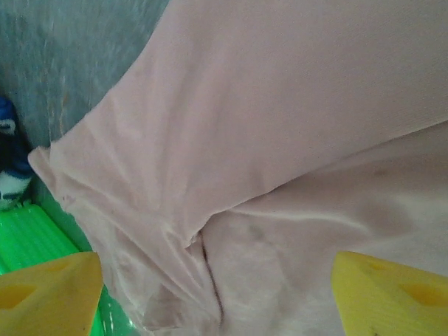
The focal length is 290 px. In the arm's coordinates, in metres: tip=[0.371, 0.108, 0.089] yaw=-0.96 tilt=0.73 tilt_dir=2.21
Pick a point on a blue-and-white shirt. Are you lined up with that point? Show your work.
Blue-and-white shirt: pixel (3, 118)
Going straight down, the gripper lands at: (312, 180)
Error right in the picture: about -0.429 m
Error up in the picture: about -0.061 m, after correcting for the viewing angle (in raw pixels, the point is above the landing spot)
Picture right, in the arm's axes = (cos(yaw), sin(yaw)) = (cos(-0.96), sin(-0.96)) = (0.574, -0.819)
Picture up, in the arm's axes = (-sin(yaw), cos(yaw)) = (0.819, 0.574)
Move = error right * picture right + error up * picture up = -0.429 * (0.574, -0.819) + (-0.061) * (0.819, 0.574) = (-0.296, 0.316) m
Goal = tip + move = (0.371, 0.108) + (-0.296, 0.316) = (0.075, 0.424) m
Length of the move = sqrt((-0.296)^2 + 0.316^2) = 0.433 m
Lined up (within 0.02 m)? 0.433 >= 0.02, so no
